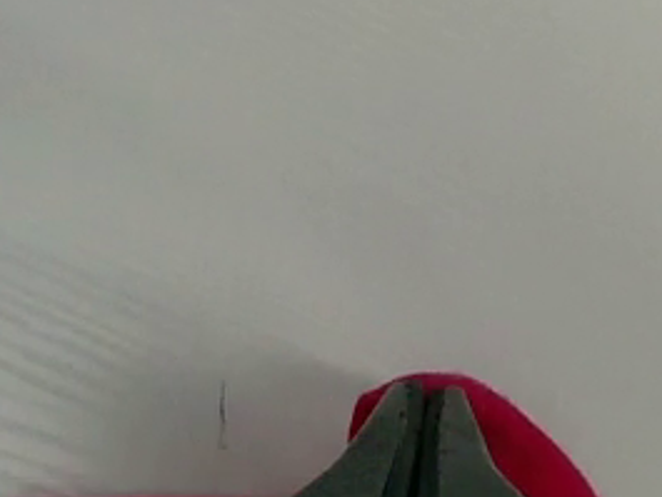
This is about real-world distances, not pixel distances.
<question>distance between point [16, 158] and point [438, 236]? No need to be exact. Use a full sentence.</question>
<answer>A straight line from point [16, 158] to point [438, 236] would be 4 inches long.</answer>
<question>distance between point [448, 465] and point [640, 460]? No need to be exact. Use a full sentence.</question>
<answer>A straight line from point [448, 465] to point [640, 460] would be 7 inches long.</answer>
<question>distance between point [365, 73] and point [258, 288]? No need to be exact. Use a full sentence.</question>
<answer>A straight line from point [365, 73] to point [258, 288] would be 3 inches long.</answer>
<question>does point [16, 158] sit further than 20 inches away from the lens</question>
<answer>No</answer>
